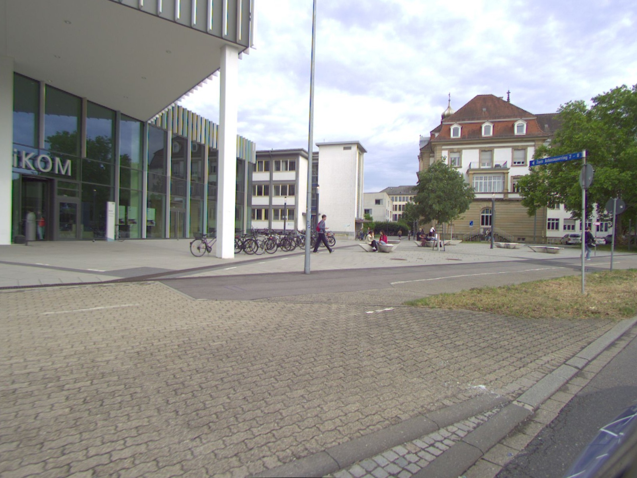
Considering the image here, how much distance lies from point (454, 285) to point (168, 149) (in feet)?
80.2

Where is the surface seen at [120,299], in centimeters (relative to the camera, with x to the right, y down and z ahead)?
(-342, 100, 663)

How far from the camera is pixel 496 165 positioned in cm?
6007

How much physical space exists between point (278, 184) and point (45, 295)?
47091 millimetres

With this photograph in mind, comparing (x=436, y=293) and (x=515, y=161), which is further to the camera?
(x=515, y=161)

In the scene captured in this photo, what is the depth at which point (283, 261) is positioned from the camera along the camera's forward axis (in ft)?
47.0

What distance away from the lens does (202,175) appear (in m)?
33.5

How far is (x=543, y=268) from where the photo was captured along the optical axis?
53.3ft

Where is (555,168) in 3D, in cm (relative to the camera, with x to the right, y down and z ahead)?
(2499, -716, 4329)

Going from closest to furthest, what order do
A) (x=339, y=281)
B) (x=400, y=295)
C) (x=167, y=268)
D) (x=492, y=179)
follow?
(x=400, y=295), (x=339, y=281), (x=167, y=268), (x=492, y=179)

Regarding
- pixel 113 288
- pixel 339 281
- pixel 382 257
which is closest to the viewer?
pixel 113 288

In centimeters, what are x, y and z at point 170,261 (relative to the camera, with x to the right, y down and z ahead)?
(-498, 73, 1298)

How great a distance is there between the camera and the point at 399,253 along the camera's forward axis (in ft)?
66.7

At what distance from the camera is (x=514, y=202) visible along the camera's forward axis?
5646 centimetres

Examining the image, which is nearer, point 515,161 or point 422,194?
point 422,194

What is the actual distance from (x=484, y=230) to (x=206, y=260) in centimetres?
5191

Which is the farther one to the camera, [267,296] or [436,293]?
[436,293]

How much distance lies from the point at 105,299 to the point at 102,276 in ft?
9.43

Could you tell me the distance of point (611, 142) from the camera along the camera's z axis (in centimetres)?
4237

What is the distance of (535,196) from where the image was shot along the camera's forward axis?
148 feet

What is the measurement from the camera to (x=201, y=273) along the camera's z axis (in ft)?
34.3

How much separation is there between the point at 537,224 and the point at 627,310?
171 feet

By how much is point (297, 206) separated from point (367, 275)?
41.4m
